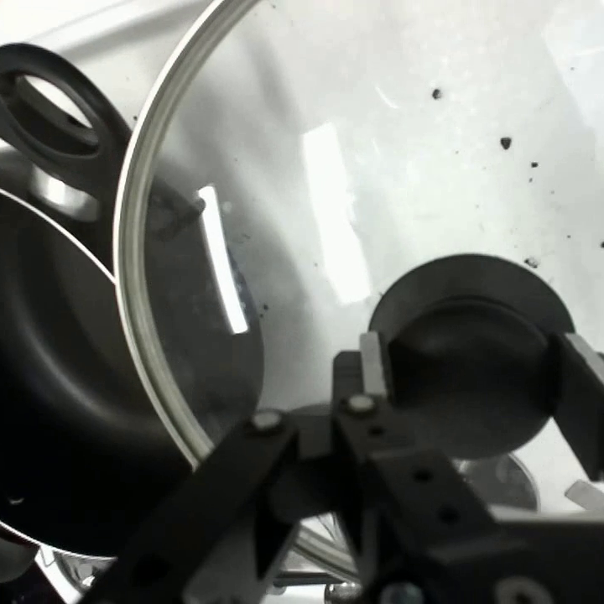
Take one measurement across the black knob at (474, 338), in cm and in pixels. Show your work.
Physical size ≈ 5.5 cm
Edge pixels: (450, 256), (508, 451)
Apparent size = √((508 − 450)² + (451 − 256)²) = 203 px
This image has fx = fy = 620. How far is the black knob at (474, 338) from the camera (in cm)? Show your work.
Depth = focal length × physical size ÷ apparent size = 620 × 5.5 ÷ 203 = 16.8 cm
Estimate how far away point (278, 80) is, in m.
0.318
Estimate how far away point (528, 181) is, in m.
0.284
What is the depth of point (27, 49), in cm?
23.2
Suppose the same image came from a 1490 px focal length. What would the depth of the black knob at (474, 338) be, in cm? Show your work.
Depth = focal length × physical size ÷ apparent size = 1490 × 5.5 ÷ 203 = 40.4 cm
